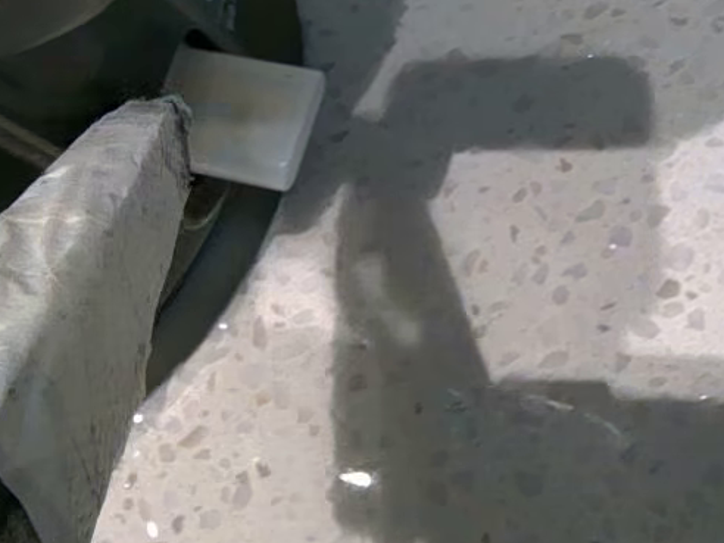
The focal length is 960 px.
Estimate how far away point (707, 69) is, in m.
0.16
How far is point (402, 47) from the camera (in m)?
0.18
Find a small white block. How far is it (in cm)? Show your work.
Location: (253, 97)
Opposite edges: (226, 178), (250, 59)
Size in the image = sqrt((250 - 226)**2 + (178 - 59)**2) = 121 px
True size ~ 1.9 cm
Distance from the camera = focal length * true size / size in the image = 960 * 1.9 / 121 = 15.1 cm
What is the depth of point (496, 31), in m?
0.18
